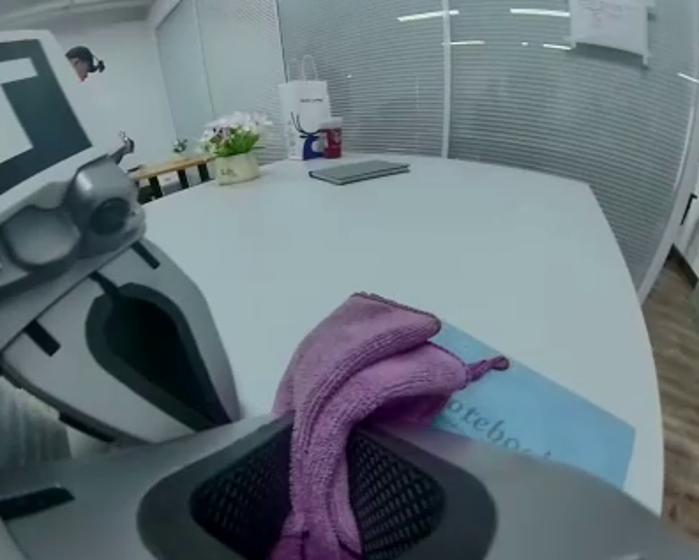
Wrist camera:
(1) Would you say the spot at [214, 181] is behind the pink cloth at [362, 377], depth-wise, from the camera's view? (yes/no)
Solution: Yes.
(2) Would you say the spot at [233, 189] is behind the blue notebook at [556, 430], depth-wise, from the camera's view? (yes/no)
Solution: Yes.
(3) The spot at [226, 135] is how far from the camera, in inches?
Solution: 23.6 inches.
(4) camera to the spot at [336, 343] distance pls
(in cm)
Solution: 10.6 centimeters.
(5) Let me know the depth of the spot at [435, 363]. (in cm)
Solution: 10.6 centimeters.
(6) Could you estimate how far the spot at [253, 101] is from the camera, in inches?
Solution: 68.3 inches.
